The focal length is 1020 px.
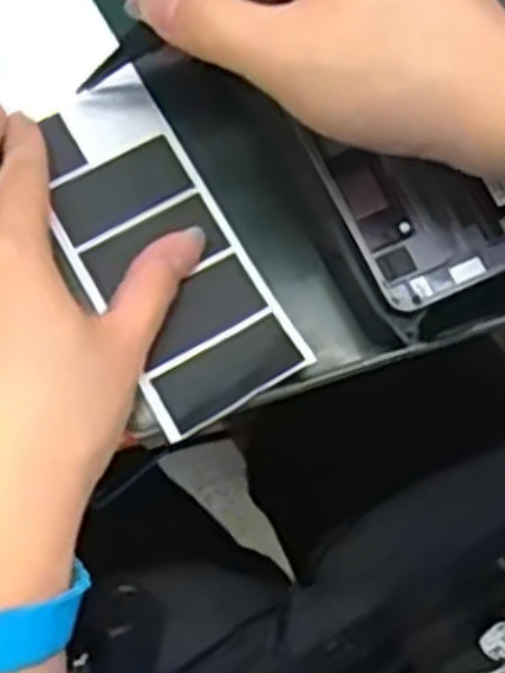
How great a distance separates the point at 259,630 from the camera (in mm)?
485

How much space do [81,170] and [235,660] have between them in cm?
24.0

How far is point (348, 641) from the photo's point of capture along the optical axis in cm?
47.0

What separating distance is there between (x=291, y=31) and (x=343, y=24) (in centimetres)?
1.5

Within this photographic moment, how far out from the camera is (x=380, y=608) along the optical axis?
0.483m

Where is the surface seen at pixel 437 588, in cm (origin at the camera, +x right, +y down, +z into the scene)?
(8.7, 11.9, 48.1)

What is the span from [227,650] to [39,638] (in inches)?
7.93

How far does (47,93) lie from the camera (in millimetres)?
382

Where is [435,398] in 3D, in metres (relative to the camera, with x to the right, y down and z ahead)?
(0.104, 0.036, 0.583)

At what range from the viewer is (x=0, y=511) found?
28.9cm

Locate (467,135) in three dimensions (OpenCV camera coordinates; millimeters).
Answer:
(62, -58, 298)

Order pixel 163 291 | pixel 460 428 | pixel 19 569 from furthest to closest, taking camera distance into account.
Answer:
pixel 460 428 > pixel 163 291 > pixel 19 569

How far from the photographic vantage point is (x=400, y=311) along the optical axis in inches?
13.36

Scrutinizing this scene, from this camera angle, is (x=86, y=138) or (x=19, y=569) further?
(x=86, y=138)

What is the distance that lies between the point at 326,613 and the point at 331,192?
0.768 feet

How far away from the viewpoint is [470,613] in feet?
1.499

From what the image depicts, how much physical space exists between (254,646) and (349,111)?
278 mm

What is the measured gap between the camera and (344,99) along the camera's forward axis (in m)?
0.299

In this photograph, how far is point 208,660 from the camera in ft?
1.544

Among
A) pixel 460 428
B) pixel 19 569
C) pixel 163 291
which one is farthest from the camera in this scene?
pixel 460 428

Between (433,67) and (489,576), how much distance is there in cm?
26.6

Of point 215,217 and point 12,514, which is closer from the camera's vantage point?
point 12,514

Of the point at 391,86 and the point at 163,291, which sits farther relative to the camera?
the point at 163,291
